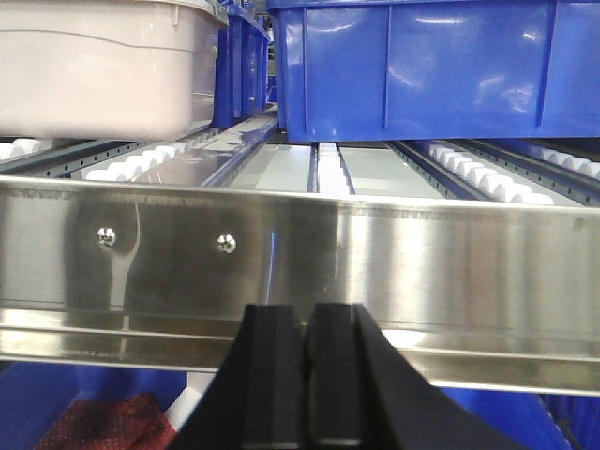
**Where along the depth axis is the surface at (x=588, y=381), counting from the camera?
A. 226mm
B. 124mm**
A. 226mm

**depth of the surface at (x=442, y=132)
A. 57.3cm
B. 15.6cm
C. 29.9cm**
A. 57.3cm

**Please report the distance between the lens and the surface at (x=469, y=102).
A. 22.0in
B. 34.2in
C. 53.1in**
A. 22.0in

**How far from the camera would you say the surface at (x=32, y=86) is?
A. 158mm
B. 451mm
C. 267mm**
B. 451mm

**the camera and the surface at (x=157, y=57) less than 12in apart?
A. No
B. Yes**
A. No

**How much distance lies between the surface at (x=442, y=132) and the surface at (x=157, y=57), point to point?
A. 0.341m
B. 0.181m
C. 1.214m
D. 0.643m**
A. 0.341m

